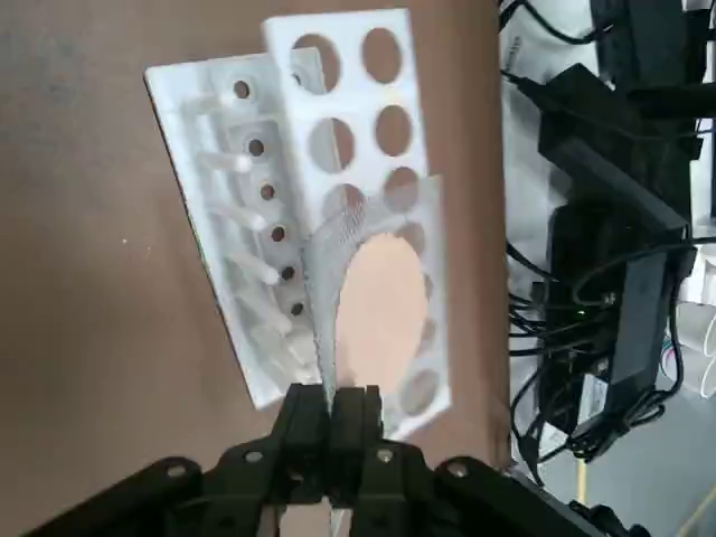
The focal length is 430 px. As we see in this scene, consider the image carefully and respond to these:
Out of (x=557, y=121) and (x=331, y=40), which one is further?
(x=557, y=121)

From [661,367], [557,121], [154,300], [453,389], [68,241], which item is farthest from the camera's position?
[661,367]

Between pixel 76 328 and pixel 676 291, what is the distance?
0.564m

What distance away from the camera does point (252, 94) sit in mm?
251

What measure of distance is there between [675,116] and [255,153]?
0.467 metres

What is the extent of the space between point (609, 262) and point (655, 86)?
0.792 ft

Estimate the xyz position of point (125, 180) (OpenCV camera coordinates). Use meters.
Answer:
(-0.127, -0.050, 0.232)

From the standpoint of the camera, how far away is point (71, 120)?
0.213m

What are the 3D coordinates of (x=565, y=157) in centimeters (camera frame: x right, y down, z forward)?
(17.7, -10.1, 37.4)

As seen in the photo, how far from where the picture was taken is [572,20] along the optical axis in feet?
1.303

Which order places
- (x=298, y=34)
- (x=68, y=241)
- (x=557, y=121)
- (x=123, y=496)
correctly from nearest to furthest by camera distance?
(x=123, y=496), (x=298, y=34), (x=68, y=241), (x=557, y=121)

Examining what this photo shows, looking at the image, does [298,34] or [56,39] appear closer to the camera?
[298,34]

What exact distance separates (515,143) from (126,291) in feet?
1.127

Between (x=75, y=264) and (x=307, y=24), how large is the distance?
0.171 meters

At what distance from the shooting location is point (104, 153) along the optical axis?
223mm

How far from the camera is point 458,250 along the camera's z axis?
38.0 cm

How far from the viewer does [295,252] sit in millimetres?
290

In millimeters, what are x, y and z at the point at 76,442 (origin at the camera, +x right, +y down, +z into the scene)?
(-166, 99, 249)

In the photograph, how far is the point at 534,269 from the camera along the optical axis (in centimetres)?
41.6

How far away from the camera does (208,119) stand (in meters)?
0.240

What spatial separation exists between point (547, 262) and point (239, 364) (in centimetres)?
34.4

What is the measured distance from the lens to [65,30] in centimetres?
20.4

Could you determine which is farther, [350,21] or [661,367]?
[661,367]
